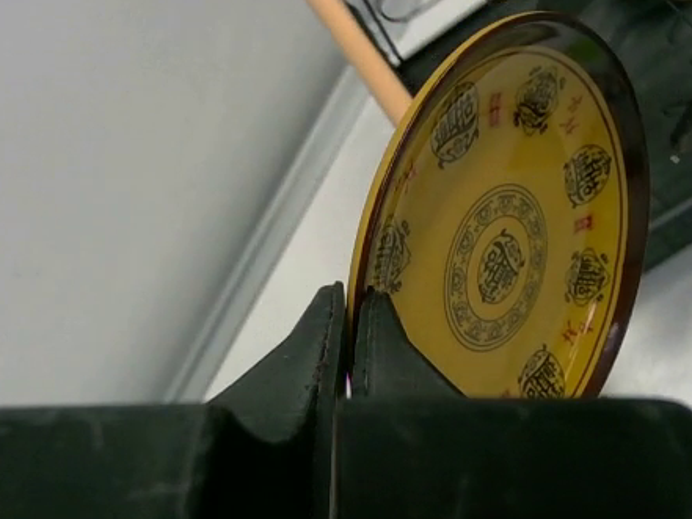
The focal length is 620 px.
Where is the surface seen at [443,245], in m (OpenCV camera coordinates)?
(0.029, -0.004, 0.179)

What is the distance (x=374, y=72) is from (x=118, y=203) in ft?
0.93

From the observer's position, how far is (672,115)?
1.647ft

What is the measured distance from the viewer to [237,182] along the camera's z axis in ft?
2.14

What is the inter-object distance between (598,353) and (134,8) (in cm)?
43.5

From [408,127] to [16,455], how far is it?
0.384 ft

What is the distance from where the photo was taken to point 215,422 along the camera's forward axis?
4.2 cm

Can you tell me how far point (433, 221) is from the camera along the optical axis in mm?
172

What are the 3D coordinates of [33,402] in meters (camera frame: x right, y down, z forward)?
(-0.274, 0.125, 0.563)

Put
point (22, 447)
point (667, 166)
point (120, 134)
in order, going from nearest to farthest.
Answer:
point (22, 447), point (667, 166), point (120, 134)

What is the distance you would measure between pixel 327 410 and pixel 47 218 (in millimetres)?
476

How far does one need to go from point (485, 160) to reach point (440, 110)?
36 mm

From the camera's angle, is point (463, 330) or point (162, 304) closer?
point (463, 330)

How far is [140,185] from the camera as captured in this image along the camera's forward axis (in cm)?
55.9

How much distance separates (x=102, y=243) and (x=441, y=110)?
1.524ft

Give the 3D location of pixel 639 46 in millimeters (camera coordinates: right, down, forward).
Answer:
(267, -194, 533)

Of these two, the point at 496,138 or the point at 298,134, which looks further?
the point at 298,134

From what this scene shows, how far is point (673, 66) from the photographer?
0.52 metres

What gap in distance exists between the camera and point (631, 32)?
0.54 meters

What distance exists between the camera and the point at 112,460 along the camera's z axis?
0.03 metres

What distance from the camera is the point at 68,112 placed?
0.48 m

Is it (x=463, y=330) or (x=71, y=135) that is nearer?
(x=463, y=330)

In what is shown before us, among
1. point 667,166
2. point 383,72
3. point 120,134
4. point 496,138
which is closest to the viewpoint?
point 496,138
